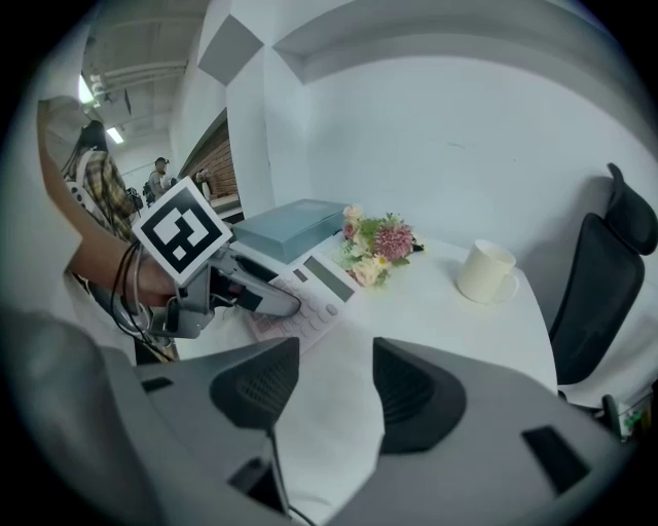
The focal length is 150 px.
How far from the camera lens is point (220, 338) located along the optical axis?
0.192 meters

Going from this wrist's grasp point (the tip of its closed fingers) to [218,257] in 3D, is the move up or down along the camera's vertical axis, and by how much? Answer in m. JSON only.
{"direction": "up", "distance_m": 0.056}

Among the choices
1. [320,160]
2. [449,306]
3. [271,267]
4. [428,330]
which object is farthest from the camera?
[320,160]

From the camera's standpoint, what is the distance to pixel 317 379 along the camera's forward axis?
0.154 m

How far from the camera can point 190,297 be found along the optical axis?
0.360ft

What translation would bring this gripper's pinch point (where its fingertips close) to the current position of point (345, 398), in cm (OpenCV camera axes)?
(2.2, 9.6, 2.9)

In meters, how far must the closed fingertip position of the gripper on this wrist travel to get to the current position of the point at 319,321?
0.091

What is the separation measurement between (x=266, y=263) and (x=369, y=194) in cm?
42.9

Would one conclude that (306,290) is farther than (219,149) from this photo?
No

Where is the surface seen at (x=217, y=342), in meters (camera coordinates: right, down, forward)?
(-0.172, 0.123, 0.186)

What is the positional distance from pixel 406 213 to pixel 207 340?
60.9cm

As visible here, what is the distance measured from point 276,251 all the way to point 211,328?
20.1 centimetres

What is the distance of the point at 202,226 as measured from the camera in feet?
0.337

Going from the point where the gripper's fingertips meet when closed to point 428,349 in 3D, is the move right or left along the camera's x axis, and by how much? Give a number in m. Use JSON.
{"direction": "right", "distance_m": 0.058}

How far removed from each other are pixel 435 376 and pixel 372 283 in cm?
20.9

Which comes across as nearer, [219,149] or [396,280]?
[396,280]

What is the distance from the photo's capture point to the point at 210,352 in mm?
171

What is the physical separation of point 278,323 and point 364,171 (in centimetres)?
54.8

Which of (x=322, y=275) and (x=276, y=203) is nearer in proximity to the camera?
(x=322, y=275)

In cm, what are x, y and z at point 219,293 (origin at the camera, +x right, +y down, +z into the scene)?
(-11.6, 3.4, 13.8)

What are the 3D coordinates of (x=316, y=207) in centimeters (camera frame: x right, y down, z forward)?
(-5.4, -18.5, 51.5)

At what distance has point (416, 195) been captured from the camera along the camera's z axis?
441 mm

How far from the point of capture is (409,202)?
466 mm

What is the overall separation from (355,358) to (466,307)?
218 mm

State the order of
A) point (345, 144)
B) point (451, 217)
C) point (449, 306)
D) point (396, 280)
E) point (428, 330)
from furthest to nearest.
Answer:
point (345, 144) > point (451, 217) > point (396, 280) > point (449, 306) > point (428, 330)

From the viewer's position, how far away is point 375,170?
0.483m

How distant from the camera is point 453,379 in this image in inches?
1.58
